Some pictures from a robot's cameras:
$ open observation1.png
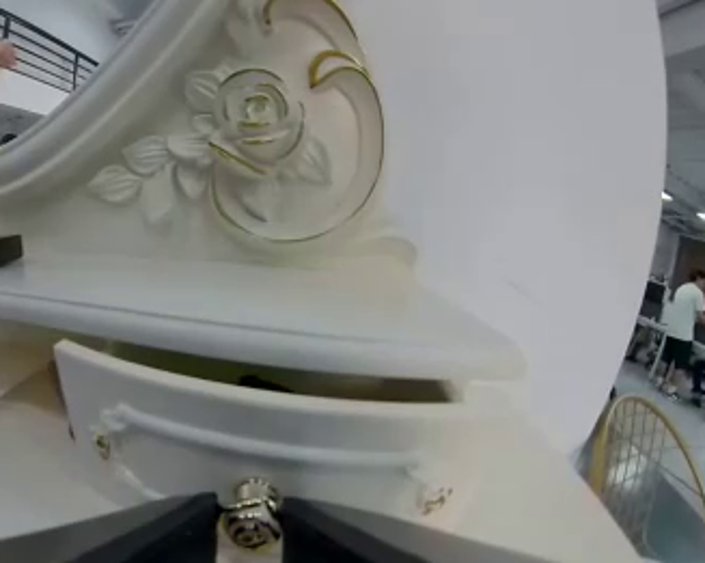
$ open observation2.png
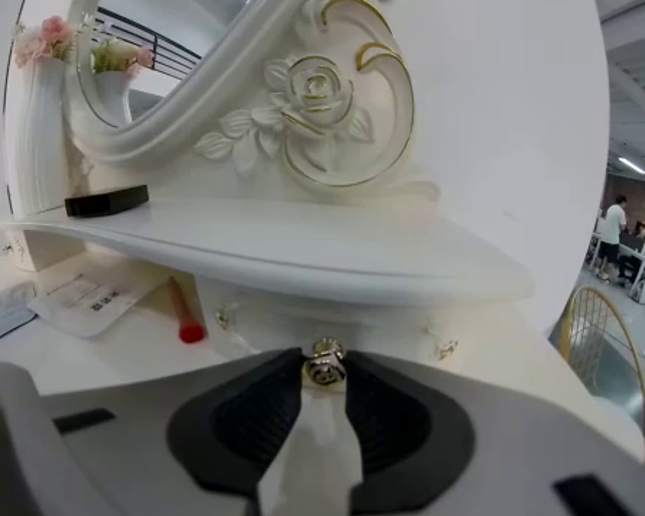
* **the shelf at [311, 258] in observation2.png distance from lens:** 8.4 cm
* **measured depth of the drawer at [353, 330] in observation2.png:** 10.8 cm
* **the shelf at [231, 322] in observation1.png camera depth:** 9.8 cm
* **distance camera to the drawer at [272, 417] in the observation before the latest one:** 9.5 cm
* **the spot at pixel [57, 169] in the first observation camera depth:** 18.1 cm
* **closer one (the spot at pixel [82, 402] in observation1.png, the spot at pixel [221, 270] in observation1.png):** the spot at pixel [82, 402] in observation1.png
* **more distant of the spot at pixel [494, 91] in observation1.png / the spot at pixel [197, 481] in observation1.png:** the spot at pixel [494, 91] in observation1.png
